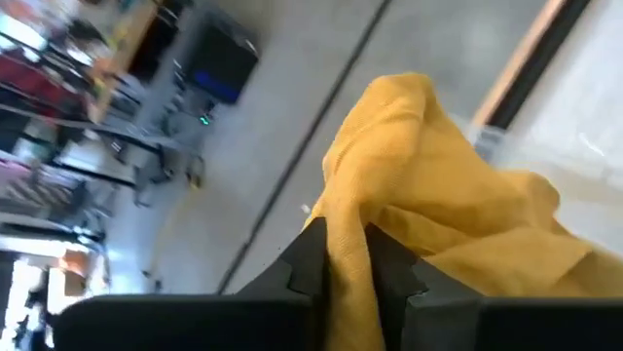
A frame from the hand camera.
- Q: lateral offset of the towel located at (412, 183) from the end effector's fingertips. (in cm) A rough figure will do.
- Right by 3 cm.
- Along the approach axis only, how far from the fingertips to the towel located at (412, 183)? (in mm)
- Approx. 15 mm.
